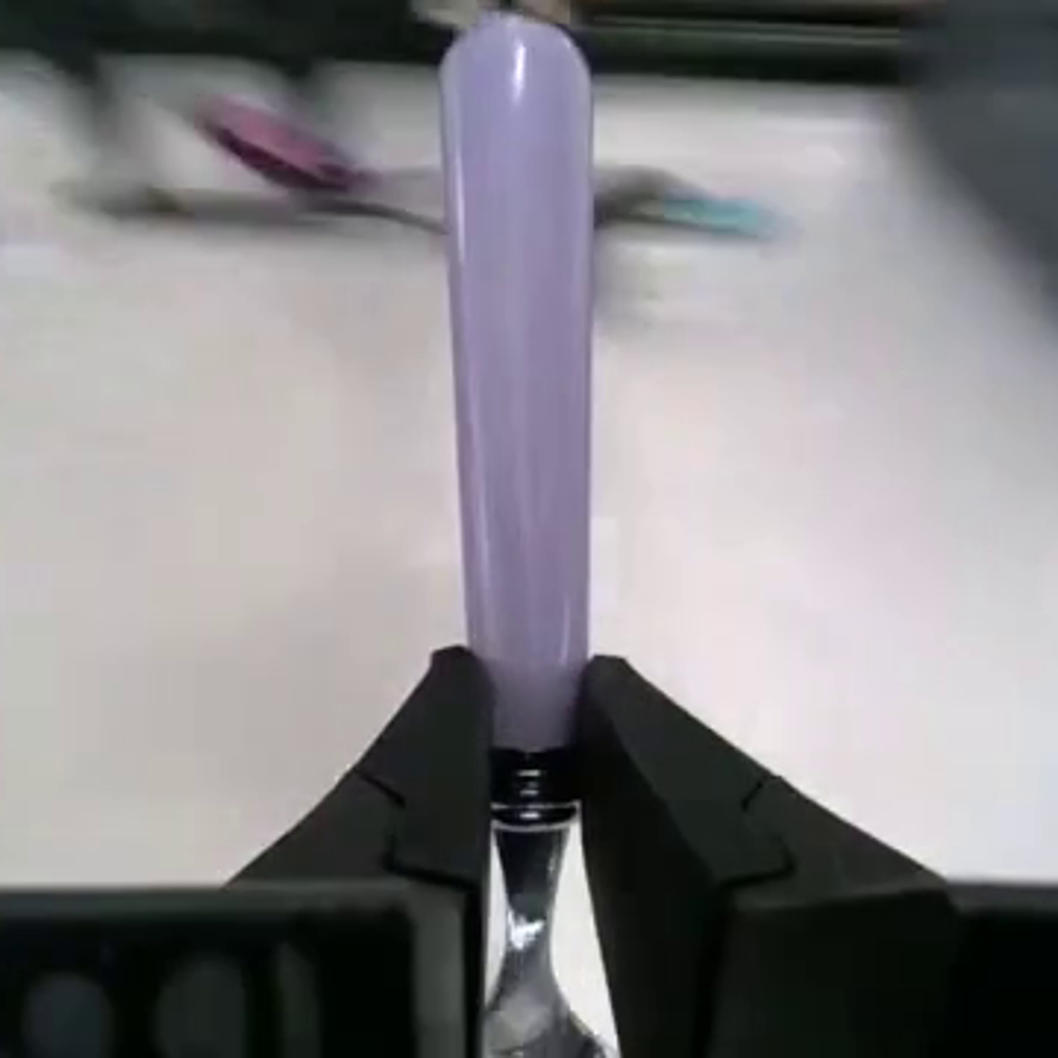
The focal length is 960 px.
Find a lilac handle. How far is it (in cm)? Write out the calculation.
Pixel: (518, 83)
Endpoints: (456, 383), (589, 379)
Apparent span = √((589 - 456)² + (383 - 379)²) = 133 px
Actual span ≈ 1.5 cm
Distance = focal length × actual span / apparent span = 960 × 1.5 / 133 = 10.8 cm
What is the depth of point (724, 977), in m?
0.061
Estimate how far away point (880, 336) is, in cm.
32.6
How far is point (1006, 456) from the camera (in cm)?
28.3
